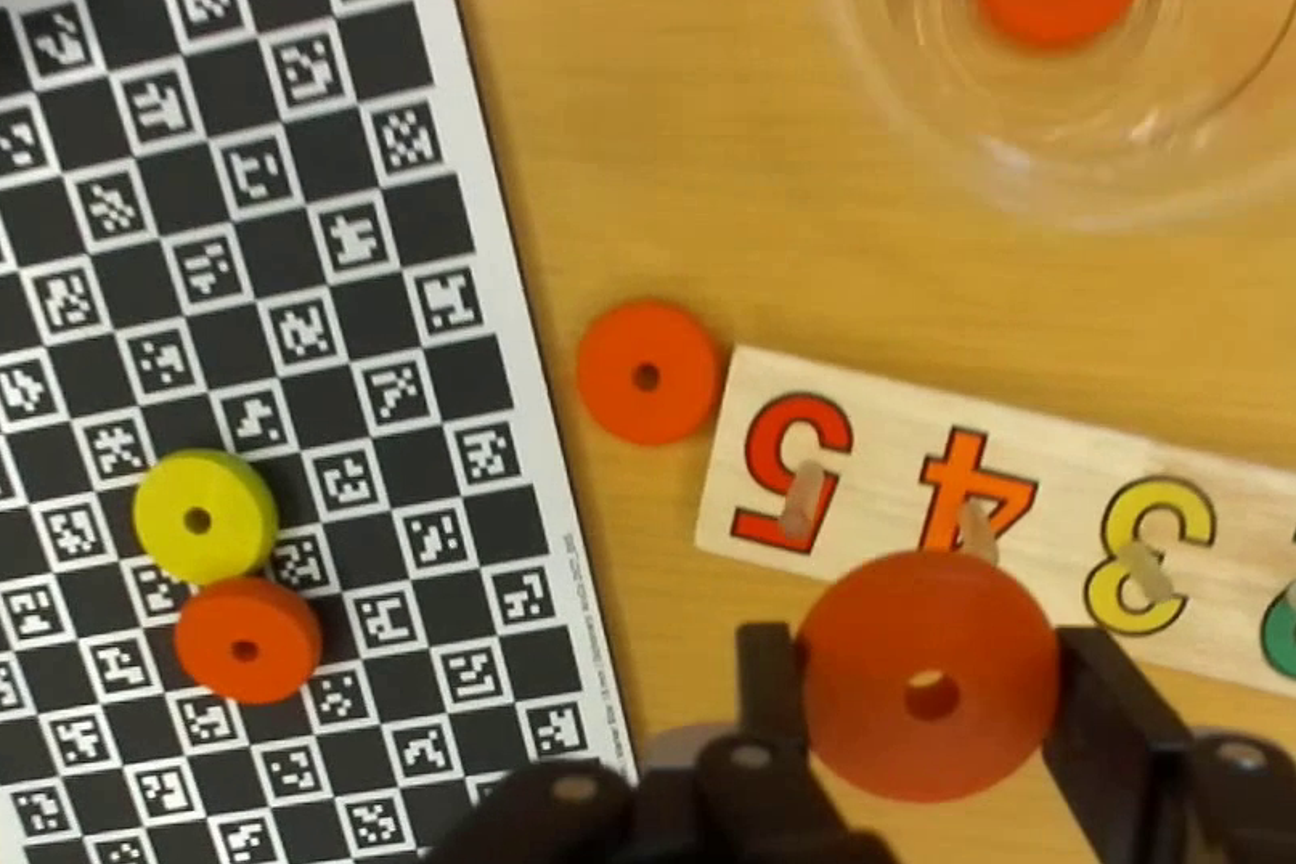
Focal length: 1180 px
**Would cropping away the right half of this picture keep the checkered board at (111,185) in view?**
yes

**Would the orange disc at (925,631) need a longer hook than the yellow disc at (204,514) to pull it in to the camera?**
no

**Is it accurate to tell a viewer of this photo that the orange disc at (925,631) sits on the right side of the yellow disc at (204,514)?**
yes

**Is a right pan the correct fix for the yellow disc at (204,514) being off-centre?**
no

